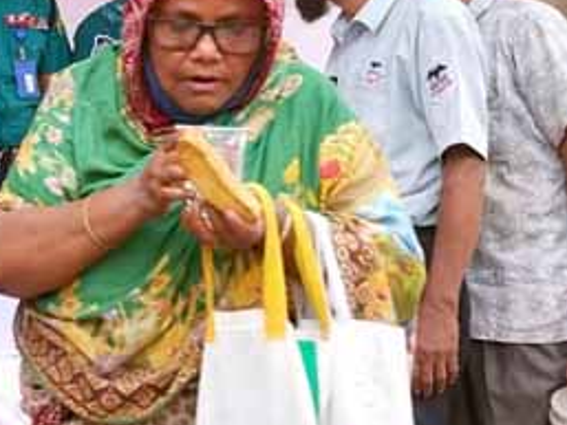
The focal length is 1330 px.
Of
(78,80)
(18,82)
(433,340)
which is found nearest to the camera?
(78,80)

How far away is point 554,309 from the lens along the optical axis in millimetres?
2667

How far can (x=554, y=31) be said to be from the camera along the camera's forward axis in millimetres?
2621

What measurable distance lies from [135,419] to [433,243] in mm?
1172

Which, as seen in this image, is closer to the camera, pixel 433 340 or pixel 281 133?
pixel 281 133

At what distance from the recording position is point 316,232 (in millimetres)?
1410

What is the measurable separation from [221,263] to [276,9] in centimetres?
31

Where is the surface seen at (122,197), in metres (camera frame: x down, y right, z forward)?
(-0.02, -0.17, 1.41)

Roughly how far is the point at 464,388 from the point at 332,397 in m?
1.50

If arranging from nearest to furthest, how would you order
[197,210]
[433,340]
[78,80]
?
[197,210] < [78,80] < [433,340]

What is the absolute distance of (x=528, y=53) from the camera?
261 centimetres

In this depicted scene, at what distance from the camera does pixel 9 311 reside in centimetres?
284

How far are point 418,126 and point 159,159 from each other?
1.26 metres

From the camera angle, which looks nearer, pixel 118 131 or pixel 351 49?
pixel 118 131

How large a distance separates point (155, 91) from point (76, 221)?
0.20 metres

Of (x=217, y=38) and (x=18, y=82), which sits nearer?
(x=217, y=38)

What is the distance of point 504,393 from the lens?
106 inches

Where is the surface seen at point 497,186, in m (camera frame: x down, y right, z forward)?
(-0.05, 0.42, 2.66)

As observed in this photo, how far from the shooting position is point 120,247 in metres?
1.48

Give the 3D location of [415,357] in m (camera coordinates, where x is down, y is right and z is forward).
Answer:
(0.27, 0.24, 2.49)

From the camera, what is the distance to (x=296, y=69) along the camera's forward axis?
5.21 feet

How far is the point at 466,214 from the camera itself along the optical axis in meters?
2.45

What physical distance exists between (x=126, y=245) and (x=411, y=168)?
1.15m
